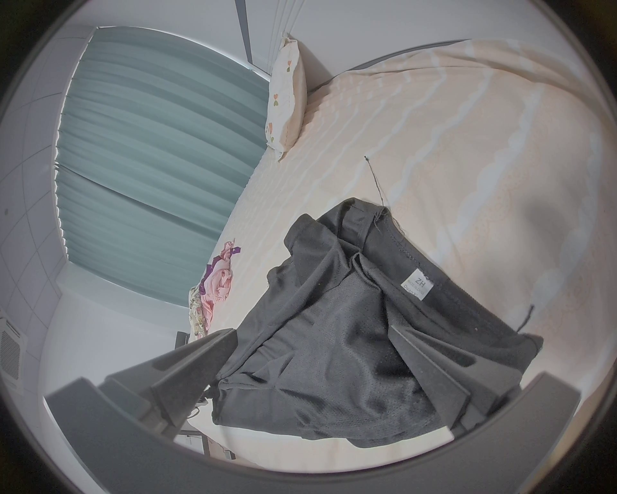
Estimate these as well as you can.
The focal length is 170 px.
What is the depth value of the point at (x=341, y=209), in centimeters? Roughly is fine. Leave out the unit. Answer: 19
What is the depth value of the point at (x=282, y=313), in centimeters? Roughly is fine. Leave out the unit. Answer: 20
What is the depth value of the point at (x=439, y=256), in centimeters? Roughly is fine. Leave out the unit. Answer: 10
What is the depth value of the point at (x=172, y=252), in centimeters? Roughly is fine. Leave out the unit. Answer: 171
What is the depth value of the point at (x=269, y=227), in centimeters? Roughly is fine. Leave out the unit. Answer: 41
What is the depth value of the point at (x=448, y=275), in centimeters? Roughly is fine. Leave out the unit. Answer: 9
